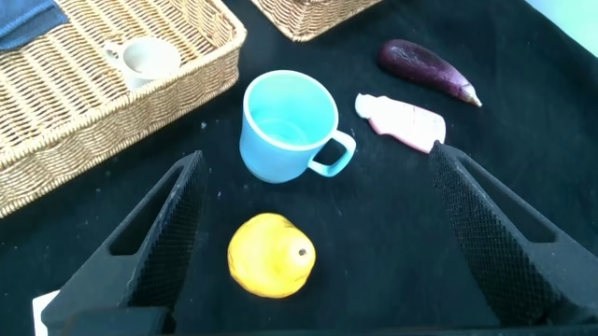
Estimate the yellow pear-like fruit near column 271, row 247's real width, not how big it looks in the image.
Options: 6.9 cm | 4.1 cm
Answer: 6.9 cm
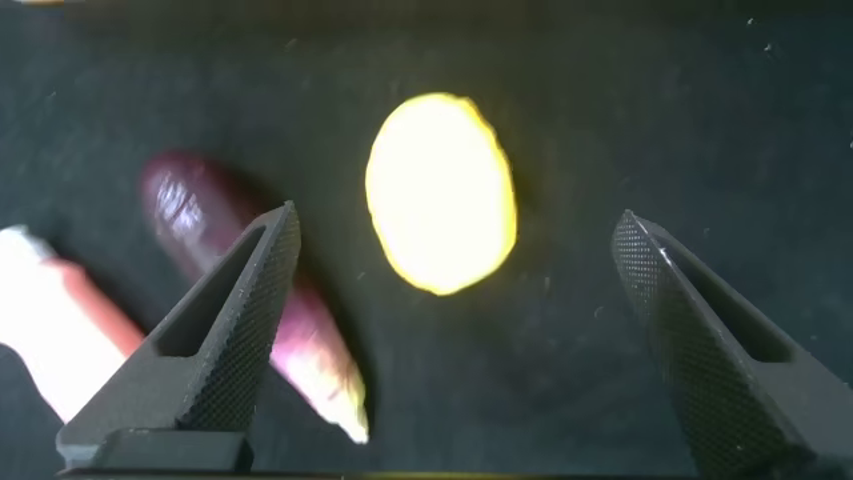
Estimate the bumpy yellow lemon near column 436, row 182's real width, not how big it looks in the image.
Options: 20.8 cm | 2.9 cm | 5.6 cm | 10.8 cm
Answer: 5.6 cm
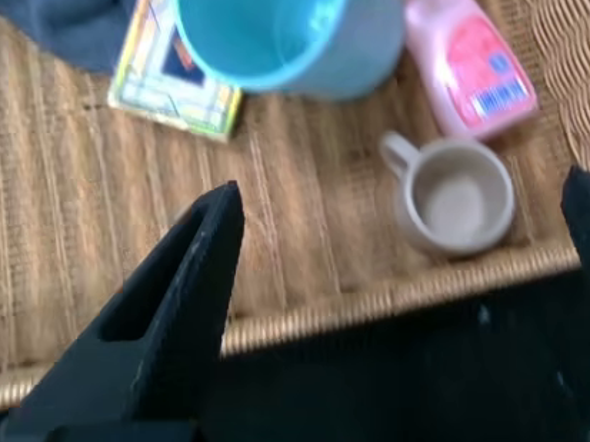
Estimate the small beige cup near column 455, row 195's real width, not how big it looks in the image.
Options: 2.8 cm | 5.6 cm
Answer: 5.6 cm
